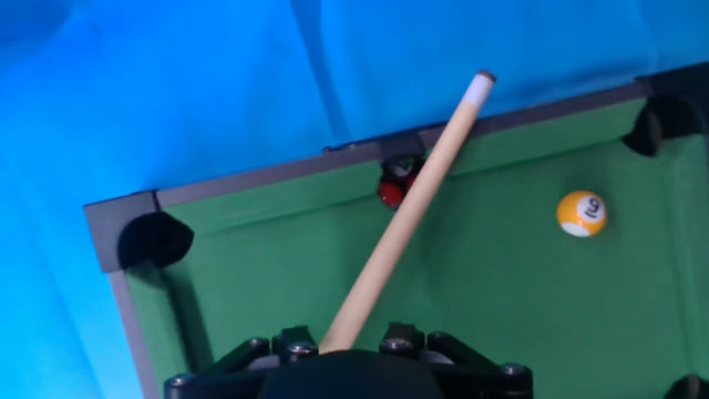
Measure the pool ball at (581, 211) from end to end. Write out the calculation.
Actual size ≈ 2.5 cm
Opposite edges: (581, 191), (581, 236)
Apparent size = 236 - 191 = 45 px
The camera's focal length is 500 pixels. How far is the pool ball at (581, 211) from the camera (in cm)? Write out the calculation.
Distance from the camera = focal length · actual size / apparent size = 500 · 2.5 / 45 = 27.8 cm
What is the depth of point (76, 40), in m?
0.33
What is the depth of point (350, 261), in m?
0.30
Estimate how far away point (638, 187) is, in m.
0.30
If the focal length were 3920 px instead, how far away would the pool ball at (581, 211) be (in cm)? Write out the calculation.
Distance from the camera = focal length · actual size / apparent size = 3920 · 2.5 / 45 = 217.8 cm
